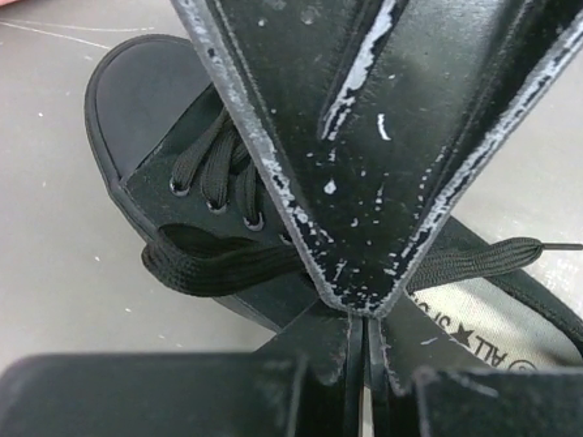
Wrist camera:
Still short of the shoe @ (x=172, y=158) after the jaws advance 2 cm straight ahead?
[1] Yes [2] No
1
how much to nudge the hand left or right for the shoe @ (x=172, y=158)
[1] 7.6 cm to the left [2] 7.6 cm to the right
1
